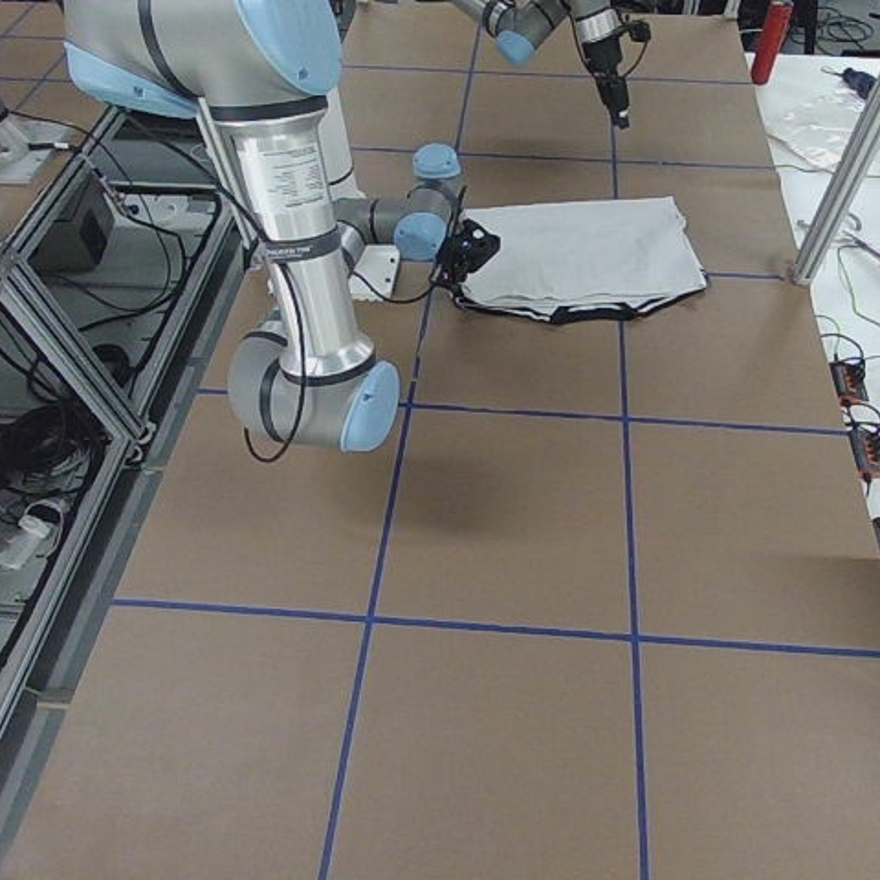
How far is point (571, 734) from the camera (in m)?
0.93
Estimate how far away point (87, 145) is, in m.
1.81
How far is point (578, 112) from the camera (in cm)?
183.0
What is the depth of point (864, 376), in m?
1.37
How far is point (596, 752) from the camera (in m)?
0.92
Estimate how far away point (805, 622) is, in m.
1.02
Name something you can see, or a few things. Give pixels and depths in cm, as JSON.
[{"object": "orange electronics board", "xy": [849, 384], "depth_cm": 138.1}, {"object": "clear plastic sheet", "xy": [820, 125], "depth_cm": 197.2}, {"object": "red cylinder bottle", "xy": [774, 30], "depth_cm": 197.6}]
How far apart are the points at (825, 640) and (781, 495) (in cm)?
24.7
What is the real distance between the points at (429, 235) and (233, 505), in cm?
55.2
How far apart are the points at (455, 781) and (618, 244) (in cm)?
111.9
